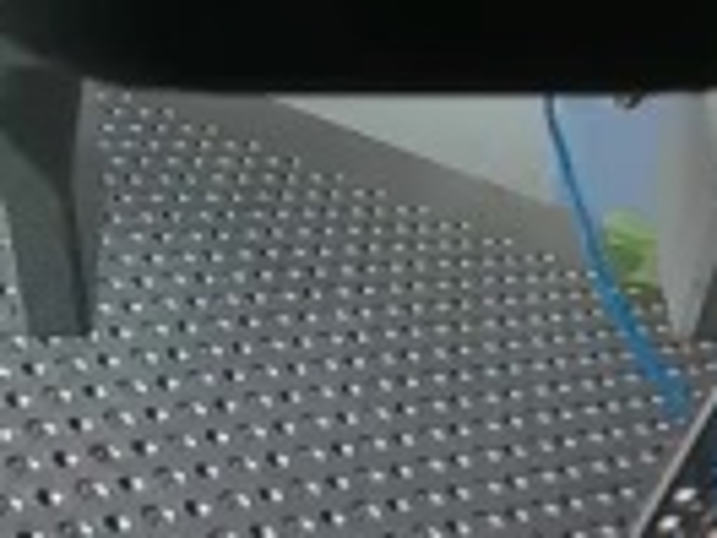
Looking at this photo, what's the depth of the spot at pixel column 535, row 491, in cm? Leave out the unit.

55.3

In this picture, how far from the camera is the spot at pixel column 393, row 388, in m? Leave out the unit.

0.578

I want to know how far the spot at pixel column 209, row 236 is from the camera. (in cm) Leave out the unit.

62.7

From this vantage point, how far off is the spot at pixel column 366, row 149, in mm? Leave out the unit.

769

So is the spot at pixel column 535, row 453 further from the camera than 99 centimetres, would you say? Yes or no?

No

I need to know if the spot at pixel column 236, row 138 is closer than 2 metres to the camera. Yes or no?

Yes

